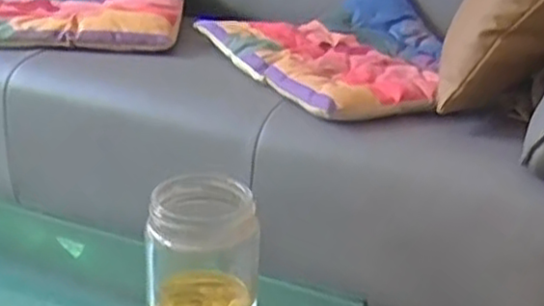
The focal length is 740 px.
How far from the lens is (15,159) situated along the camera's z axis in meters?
1.101

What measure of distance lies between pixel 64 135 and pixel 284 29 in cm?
39.7

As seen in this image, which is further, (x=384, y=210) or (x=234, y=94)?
(x=234, y=94)

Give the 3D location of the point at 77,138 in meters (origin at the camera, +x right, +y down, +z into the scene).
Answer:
(-0.263, -0.020, 1.020)

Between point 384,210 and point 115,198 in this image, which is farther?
point 115,198

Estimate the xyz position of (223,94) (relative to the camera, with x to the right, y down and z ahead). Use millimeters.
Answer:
(-66, -80, 1016)

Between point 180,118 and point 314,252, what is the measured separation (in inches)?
9.68

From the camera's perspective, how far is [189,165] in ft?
3.233

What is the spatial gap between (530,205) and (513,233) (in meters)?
0.037

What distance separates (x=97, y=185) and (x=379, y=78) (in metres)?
0.419

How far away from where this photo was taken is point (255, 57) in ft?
3.464

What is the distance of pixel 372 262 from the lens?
928 mm

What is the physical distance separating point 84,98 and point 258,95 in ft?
0.757

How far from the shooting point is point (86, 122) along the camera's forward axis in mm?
1006

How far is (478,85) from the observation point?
35.18 inches

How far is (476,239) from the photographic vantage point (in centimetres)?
84.5

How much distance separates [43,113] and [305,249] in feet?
1.323

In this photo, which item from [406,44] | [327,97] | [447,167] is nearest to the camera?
[447,167]

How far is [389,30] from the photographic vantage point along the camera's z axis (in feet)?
4.076

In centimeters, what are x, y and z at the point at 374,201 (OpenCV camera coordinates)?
(12.4, 5.9, 88.6)

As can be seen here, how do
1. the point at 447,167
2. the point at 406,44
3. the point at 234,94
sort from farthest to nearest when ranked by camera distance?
the point at 406,44 → the point at 234,94 → the point at 447,167

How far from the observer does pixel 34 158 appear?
1071 mm
